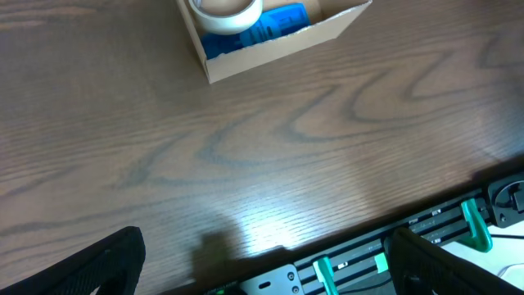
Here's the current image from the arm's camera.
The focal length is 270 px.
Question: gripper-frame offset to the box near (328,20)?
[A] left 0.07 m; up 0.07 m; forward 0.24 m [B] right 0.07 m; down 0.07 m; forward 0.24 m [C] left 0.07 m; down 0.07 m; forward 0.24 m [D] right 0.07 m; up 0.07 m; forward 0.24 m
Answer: D

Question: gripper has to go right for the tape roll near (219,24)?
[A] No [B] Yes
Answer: A

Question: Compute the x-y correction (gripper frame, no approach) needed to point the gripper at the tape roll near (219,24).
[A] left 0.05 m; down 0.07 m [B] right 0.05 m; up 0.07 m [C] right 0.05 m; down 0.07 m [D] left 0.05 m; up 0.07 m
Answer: D

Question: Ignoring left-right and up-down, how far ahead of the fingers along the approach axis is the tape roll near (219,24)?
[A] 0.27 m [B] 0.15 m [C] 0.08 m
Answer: A

